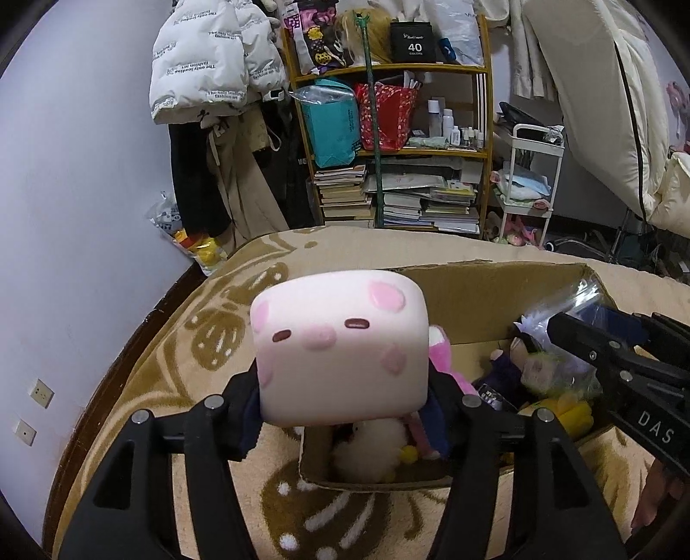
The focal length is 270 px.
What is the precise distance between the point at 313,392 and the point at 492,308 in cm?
18.9

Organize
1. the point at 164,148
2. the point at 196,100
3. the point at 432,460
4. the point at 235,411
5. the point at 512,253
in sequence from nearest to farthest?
the point at 235,411, the point at 432,460, the point at 512,253, the point at 196,100, the point at 164,148

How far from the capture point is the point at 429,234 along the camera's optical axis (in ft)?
1.391

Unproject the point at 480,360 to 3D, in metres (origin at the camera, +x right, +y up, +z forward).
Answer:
(0.138, -0.079, 0.230)

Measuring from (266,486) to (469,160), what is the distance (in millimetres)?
1062

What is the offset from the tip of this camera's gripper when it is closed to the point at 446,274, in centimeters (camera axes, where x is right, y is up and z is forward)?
(7.8, 4.0, 5.4)

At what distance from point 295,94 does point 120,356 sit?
1171 mm

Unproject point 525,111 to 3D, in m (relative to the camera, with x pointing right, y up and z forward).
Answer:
(0.772, 0.712, 0.740)

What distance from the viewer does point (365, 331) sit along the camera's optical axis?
0.269 ft

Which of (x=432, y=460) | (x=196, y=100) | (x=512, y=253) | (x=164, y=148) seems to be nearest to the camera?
(x=432, y=460)

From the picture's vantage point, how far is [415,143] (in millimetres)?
841

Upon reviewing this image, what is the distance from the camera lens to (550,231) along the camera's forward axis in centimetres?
104.1

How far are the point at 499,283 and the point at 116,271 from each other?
1.122 meters

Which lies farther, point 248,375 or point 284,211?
point 284,211

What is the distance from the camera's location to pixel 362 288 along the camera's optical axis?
0.290 feet

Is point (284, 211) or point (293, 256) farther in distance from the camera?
point (284, 211)

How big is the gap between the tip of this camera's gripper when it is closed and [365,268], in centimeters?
25.1

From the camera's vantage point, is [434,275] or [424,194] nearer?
[434,275]

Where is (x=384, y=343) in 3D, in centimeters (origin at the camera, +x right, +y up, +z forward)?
(1.4, -2.0, 8.1)

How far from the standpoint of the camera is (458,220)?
97.3 cm

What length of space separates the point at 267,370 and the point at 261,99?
3.256 ft

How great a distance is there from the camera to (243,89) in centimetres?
55.9

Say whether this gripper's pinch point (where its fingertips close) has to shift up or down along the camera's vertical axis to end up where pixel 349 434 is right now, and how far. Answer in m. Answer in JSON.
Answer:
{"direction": "down", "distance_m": 0.072}

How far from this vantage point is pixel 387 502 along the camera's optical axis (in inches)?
6.13

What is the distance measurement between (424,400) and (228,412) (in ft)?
0.214

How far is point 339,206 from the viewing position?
1017mm

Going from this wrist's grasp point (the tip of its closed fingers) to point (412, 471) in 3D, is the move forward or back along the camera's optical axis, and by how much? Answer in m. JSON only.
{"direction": "forward", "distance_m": 0.023}
